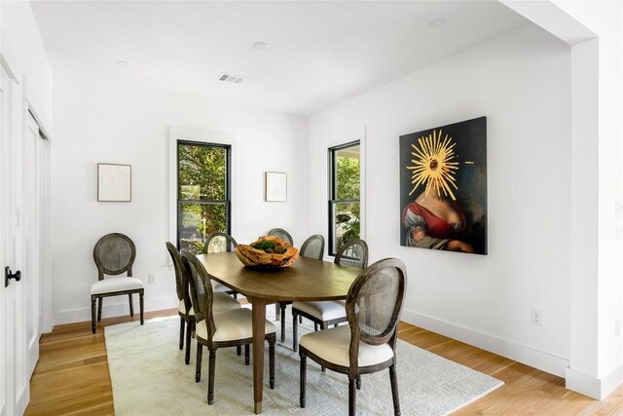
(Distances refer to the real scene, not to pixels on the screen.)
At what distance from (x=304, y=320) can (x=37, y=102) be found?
10.4 feet

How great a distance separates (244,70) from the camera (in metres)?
3.87

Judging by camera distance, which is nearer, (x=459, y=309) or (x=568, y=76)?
(x=568, y=76)

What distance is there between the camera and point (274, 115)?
5500 millimetres

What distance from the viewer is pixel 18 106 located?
7.13ft

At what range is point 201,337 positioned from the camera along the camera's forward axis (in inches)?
94.9

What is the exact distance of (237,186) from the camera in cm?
509

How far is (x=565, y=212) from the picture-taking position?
2.73 metres

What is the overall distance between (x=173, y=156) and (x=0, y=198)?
9.20 feet

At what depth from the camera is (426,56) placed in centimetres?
354

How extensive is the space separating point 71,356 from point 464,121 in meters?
4.08

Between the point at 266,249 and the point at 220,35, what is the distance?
1.86 meters

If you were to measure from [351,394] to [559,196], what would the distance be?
2.14 m

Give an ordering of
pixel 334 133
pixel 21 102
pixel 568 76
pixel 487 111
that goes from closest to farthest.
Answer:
1. pixel 21 102
2. pixel 568 76
3. pixel 487 111
4. pixel 334 133

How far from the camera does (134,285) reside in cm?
390

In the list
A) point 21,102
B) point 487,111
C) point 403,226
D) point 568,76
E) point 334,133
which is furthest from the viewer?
point 334,133

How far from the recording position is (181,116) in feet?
15.5

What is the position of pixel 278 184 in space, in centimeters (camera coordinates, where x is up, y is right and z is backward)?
(35, -49, -549)

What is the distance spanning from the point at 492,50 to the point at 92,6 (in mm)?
3235

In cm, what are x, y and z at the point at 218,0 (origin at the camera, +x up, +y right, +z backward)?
(148, -66, -259)

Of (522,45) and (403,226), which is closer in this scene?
(522,45)

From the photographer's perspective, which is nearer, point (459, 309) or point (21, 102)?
point (21, 102)

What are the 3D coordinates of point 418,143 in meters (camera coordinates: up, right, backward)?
(0.68, 1.12, -3.83)
